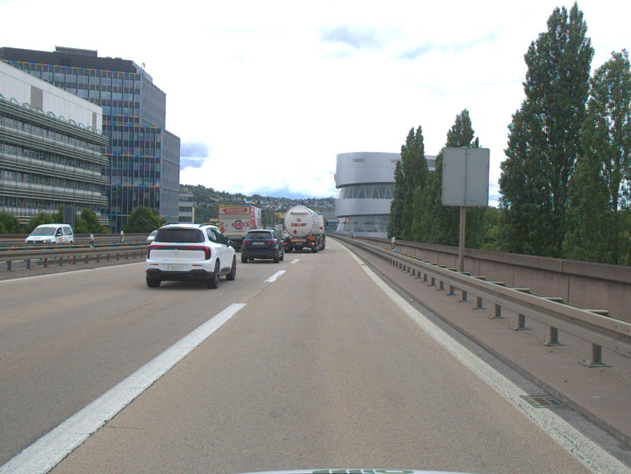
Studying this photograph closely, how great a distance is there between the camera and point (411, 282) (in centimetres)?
1898

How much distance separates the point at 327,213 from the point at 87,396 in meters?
41.3

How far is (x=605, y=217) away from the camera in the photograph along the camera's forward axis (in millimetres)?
33593

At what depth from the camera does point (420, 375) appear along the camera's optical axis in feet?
22.7

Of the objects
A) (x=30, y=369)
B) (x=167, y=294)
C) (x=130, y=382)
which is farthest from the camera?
(x=167, y=294)

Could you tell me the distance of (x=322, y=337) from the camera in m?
9.38

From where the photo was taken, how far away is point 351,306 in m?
13.4

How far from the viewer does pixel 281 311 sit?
12.5m

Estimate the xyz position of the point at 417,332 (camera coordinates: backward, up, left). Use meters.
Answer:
(-10.03, -1.44, -1.61)

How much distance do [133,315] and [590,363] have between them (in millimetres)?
7752

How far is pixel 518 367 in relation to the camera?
7.46m

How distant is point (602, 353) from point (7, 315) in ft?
31.0

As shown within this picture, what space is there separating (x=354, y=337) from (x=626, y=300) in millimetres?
3830

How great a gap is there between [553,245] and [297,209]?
18.1 m

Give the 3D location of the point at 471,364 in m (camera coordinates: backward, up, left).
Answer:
(-7.64, -1.46, -1.88)

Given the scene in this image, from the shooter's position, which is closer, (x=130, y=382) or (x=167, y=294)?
(x=130, y=382)

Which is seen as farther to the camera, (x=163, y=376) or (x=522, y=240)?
(x=522, y=240)

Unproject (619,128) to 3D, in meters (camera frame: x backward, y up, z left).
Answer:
(-34.10, 5.58, -16.48)

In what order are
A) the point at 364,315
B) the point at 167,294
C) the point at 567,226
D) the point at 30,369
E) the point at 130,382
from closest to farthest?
the point at 130,382, the point at 30,369, the point at 364,315, the point at 167,294, the point at 567,226

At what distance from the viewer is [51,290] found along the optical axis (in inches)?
626

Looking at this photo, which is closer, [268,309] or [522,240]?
[268,309]

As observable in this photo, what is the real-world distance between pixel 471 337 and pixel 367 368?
9.98 feet

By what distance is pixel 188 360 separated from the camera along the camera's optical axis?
754 centimetres
